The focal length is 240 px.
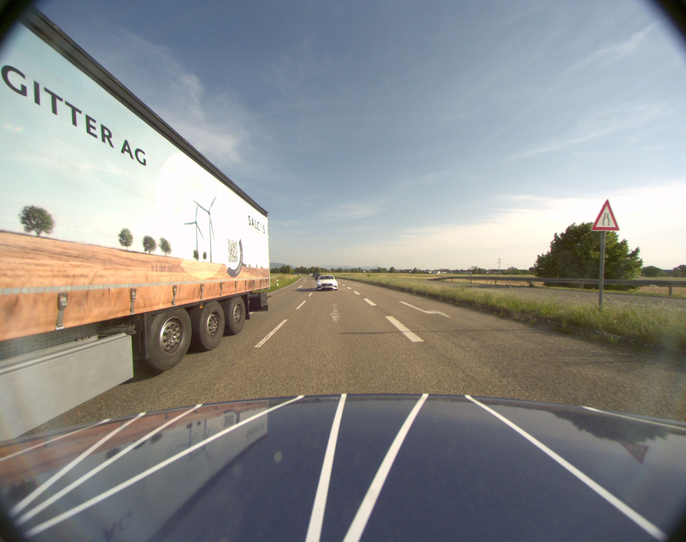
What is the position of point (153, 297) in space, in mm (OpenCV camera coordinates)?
(-2723, 344, 3442)

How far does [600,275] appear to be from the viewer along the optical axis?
18521 millimetres

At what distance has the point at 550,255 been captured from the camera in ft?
67.9

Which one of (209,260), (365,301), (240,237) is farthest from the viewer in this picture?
(365,301)

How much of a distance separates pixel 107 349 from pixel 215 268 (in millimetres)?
2371

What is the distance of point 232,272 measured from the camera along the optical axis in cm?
604

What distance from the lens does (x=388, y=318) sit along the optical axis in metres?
8.60

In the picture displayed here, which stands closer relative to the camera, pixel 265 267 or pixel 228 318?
pixel 228 318

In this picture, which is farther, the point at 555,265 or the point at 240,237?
the point at 555,265

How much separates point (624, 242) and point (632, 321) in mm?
20032

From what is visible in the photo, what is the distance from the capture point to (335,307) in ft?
37.6

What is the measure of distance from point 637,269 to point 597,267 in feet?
11.1

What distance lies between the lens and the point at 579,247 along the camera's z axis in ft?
63.1

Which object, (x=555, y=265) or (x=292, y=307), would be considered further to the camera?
(x=555, y=265)

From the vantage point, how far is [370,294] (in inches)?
707

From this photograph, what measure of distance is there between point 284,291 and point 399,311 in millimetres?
15733

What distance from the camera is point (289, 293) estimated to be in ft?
67.2

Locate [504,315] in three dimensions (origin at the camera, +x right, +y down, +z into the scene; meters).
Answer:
(5.21, 1.36, 7.84)

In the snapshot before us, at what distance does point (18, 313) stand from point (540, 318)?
938 cm

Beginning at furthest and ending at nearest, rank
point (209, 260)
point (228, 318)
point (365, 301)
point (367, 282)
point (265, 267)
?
point (367, 282) > point (365, 301) > point (265, 267) > point (228, 318) > point (209, 260)

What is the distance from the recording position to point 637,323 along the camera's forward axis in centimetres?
486

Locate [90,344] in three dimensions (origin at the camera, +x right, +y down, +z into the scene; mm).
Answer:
(-3229, 908, 3070)

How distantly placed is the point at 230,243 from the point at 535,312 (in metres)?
8.83
